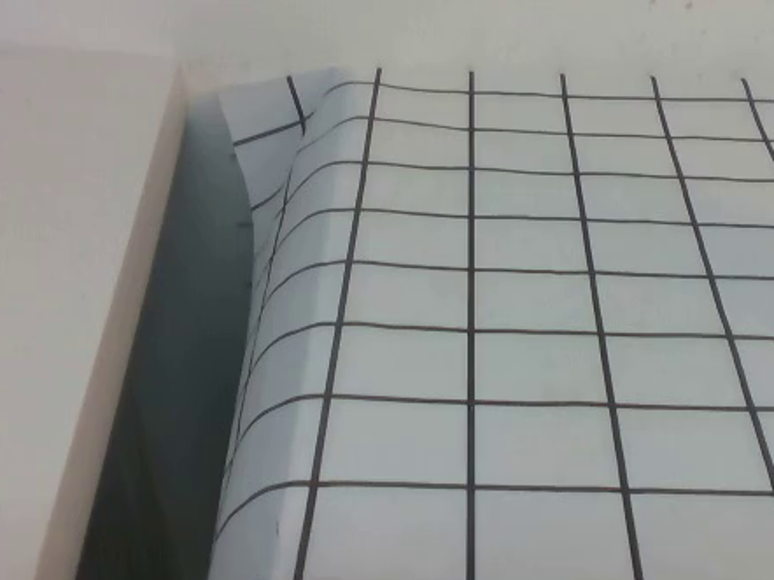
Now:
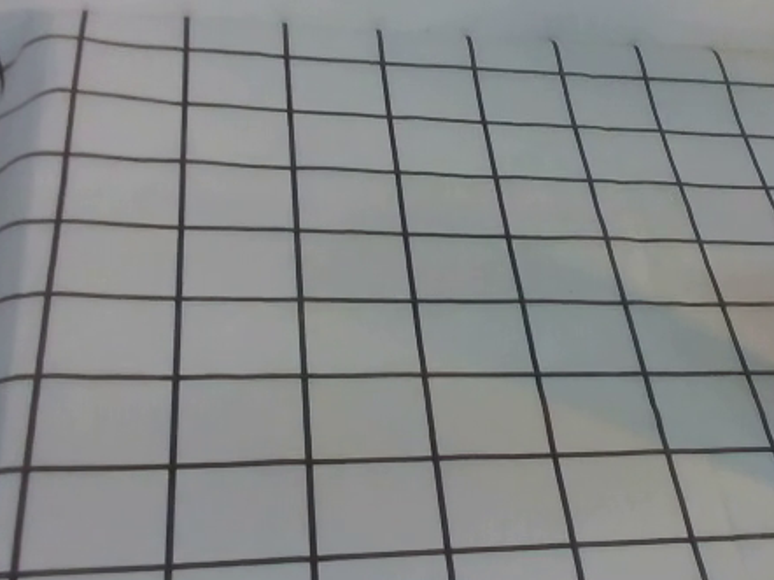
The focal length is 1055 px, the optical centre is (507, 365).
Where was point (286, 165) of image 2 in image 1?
[570, 173]
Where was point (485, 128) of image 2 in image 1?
[768, 145]
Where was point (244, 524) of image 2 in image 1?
[547, 455]
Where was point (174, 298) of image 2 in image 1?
[466, 270]
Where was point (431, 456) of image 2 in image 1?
[745, 407]
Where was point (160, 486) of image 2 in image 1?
[458, 417]
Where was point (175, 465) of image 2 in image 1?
[473, 401]
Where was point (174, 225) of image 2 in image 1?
[464, 215]
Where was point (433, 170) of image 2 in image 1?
[717, 177]
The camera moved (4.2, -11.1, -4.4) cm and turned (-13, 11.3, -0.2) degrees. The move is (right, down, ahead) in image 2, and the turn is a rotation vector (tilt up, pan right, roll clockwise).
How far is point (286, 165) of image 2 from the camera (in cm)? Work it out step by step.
Match in image 1: (570, 173)
Lens distortion: small
With the camera's turn undone = (570, 173) rotated by (13, -11.3, 0.2) degrees = (358, -93)
Parallax in y = -93 - 165 = -258 px
Pixels from centre = -93 - 365 = -458 px
Depth = (focal length × move down - pixels from centre × move ahead) / parallax = (1055 × (-11.1) - (-458) × (-4.4)) / (-258) = (-11710.5 - 2015.2) / (-258) = -13725.7 / (-258) = 53.2 cm
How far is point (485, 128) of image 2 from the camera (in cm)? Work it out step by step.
Match in image 1: (768, 145)
Lens distortion: small
With the camera's turn undone = (768, 145) rotated by (13, -11.3, 0.2) degrees = (567, -111)
Parallax in y = -111 - 128 = -239 px
Pixels from centre = -111 - 365 = -476 px
Depth = (focal length × move down - pixels from centre × move ahead) / parallax = (1055 × (-11.1) - (-476) × (-4.4)) / (-239) = (-11710.5 - 2094.4) / (-239) = -13804.9 / (-239) = 57.8 cm
